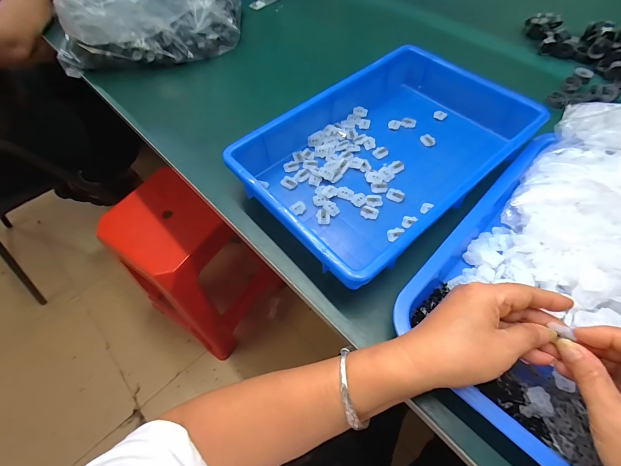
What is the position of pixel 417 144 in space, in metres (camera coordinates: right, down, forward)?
(0.161, -0.133, 0.481)

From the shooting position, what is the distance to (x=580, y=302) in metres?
0.30

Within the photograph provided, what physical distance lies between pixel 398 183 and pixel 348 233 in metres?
0.10

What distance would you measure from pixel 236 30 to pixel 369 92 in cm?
33.7

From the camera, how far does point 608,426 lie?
213mm

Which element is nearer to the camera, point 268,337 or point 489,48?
point 489,48

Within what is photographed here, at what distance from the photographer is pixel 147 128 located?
0.54 meters

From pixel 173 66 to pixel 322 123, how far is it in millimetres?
369

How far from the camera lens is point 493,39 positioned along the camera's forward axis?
2.105 ft

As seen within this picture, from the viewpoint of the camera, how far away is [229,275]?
114.1cm

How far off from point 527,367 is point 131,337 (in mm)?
1186

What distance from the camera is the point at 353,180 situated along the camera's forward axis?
44.2 centimetres

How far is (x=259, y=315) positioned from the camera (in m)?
1.05

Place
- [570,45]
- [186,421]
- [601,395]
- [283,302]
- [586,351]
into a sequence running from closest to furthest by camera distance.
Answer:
[601,395] → [586,351] → [186,421] → [570,45] → [283,302]

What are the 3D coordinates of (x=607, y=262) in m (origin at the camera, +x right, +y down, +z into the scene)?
(0.290, 0.029, 0.312)

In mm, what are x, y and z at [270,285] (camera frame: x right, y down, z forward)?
(-129, 169, 1037)

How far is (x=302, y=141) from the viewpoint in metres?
0.48

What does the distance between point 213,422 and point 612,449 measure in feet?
0.94

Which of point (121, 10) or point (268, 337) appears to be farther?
point (268, 337)

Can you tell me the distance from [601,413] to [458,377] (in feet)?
0.31

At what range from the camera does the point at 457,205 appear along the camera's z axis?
40.4 cm

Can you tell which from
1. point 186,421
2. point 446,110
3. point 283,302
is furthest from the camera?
point 283,302

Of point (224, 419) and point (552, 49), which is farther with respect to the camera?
point (552, 49)
